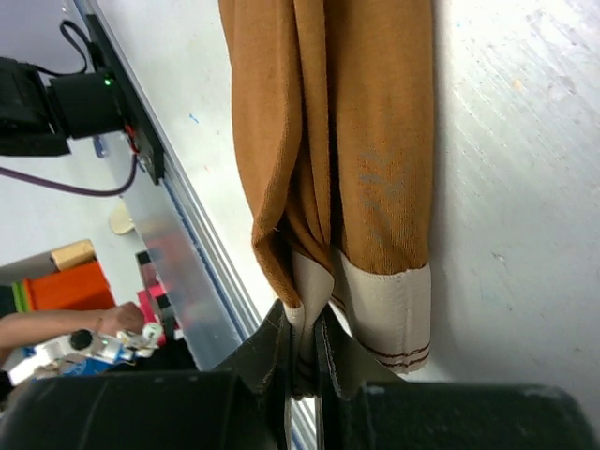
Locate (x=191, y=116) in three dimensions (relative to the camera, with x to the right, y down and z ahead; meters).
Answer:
(-0.084, -0.083, 0.265)

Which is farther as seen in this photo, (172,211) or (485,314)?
(172,211)

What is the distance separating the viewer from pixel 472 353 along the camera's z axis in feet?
0.376

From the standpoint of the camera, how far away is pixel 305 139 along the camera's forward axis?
106 millimetres

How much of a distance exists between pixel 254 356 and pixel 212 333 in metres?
0.422

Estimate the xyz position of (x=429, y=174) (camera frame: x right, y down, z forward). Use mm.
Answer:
(33, -15, 99)

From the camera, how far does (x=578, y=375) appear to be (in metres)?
0.087

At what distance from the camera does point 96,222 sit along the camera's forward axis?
2.153 m

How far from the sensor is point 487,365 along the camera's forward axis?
11.1cm

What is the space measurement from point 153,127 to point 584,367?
38.0cm

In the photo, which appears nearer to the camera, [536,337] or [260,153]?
[536,337]

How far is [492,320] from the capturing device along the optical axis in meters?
0.103

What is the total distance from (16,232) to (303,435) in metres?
2.380

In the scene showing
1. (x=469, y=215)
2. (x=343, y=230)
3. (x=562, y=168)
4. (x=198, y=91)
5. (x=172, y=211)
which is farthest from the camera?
(x=172, y=211)

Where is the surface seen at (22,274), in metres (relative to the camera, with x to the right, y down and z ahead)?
(-1.614, 0.244, 2.057)

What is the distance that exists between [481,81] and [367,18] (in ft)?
0.103

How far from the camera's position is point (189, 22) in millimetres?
210

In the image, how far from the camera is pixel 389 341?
4.60 inches

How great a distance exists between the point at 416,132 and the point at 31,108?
0.368m

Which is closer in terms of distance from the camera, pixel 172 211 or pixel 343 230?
pixel 343 230

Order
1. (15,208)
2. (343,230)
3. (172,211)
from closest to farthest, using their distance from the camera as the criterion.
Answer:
(343,230) < (172,211) < (15,208)

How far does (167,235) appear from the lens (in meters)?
0.508
